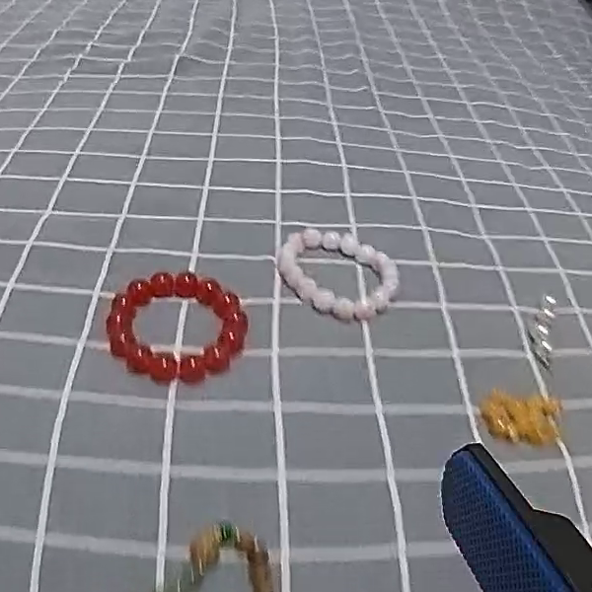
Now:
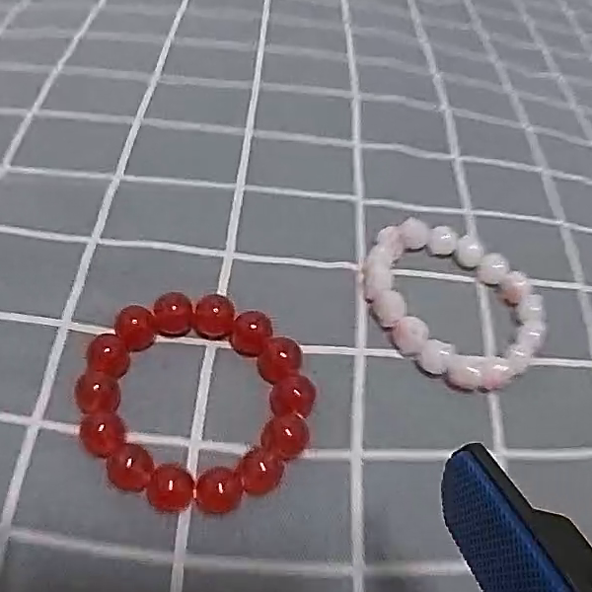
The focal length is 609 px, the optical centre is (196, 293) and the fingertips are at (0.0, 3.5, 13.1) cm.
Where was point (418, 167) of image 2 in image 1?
[321, 201]
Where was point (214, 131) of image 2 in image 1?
[183, 188]
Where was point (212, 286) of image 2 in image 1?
[185, 269]
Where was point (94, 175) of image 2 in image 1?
[108, 215]
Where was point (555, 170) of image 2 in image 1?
[422, 197]
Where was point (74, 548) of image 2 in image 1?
[108, 400]
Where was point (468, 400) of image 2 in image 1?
[348, 325]
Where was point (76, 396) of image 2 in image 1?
[106, 326]
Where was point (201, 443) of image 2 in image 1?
[181, 347]
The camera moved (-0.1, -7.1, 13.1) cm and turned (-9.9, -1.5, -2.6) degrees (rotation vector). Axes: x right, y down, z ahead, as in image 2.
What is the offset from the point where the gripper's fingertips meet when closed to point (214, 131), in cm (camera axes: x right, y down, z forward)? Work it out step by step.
Match in image 1: (183, 188)
Lens distortion: small
Without the rotation = (183, 188) rotated by (9.9, 1.5, 2.6) degrees = (206, 75)
Parallax in y = 75 − 131 = -56 px
Pixels from centre = 75 − 293 = -218 px
Depth = (focal length × move down − pixels from centre × move ahead) / parallax = (609 × (-7.1) − (-218) × 13.1) / (-56) = (-4323.9 − (-2855.8)) / (-56) = -1468.1 / (-56) = 26.2 cm
Right of the camera ≈ 0.8 cm
Down from the camera ≈ -7.1 cm
Offset = (right, down, depth) − fingertips = (0.8, -7.1, 26.2) − (0.0, 3.5, 13.1) = (0.8, -10.6, 13.1) cm
Between the fingers? no
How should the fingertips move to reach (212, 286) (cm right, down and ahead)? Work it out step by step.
Match in image 1: (185, 269)
Lens distortion: small
Without the rotation = (185, 269) rotated by (9.9, 1.5, 2.6) degrees = (204, 162)
Parallax in y = 162 − 286 = -124 px
Pixels from centre = 162 − 293 = -131 px
Depth = (focal length × move down − pixels from centre × move ahead) / parallax = (609 × (-7.1) − (-131) × 13.1) / (-124) = (-4323.9 − (-1716.1)) / (-124) = -2607.8 / (-124) = 21.0 cm
Right of the camera = (x − centre x) × depth / focal length = (212 − 196) × 21.0 / 609 = 0.6 cm
Down from the camera = (y − centre y) × depth / focal length = (286 − 293) × 21.0 / 609 = -0.2 cm
Offset = (right, down, depth) − fingertips = (0.6, -0.2, 21.0) − (0.0, 3.5, 13.1) = (0.6, -3.7, 7.9) cm
Between the fingers? no
